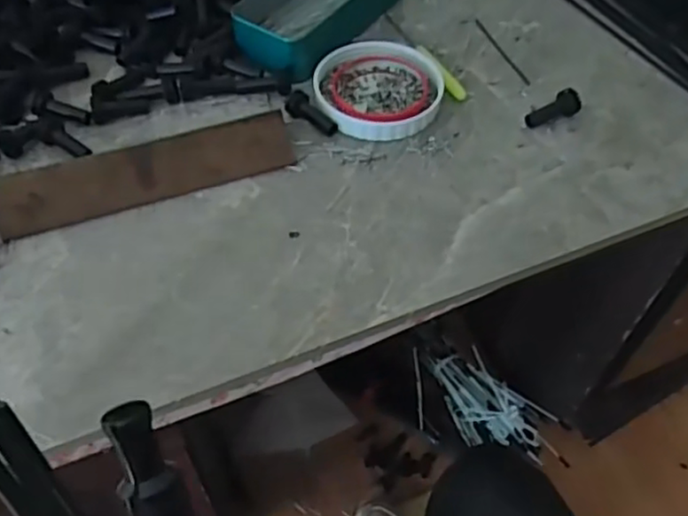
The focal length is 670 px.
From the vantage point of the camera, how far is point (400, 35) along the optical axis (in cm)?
53.8

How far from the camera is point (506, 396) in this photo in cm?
109.9

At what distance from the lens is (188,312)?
0.370 meters

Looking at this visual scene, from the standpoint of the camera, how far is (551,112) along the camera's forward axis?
1.541ft

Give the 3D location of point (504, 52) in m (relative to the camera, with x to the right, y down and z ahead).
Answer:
(0.126, -0.161, 0.525)

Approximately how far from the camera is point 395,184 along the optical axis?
0.432 meters

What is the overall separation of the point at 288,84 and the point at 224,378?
23.3cm

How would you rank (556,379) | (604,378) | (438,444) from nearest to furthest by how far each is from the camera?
(604,378) → (556,379) → (438,444)

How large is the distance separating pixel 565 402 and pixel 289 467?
449 millimetres

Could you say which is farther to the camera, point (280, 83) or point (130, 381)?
point (280, 83)

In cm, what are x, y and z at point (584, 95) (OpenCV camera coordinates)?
(17.5, -11.9, 48.7)

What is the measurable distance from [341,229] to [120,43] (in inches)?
9.71

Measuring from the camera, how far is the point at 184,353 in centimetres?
35.4

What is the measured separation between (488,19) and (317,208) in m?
0.252

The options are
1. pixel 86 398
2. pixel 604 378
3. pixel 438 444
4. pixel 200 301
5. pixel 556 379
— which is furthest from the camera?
pixel 438 444

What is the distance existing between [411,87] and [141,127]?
0.194 meters

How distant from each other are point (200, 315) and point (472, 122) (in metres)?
0.235

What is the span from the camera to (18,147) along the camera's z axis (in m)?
0.443

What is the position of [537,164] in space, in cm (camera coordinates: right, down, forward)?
(13.0, -6.3, 44.9)

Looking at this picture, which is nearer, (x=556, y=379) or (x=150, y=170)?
(x=150, y=170)

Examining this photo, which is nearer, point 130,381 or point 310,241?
point 130,381

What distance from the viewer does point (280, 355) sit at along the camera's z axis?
1.162 feet

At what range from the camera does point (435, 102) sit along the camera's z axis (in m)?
0.466
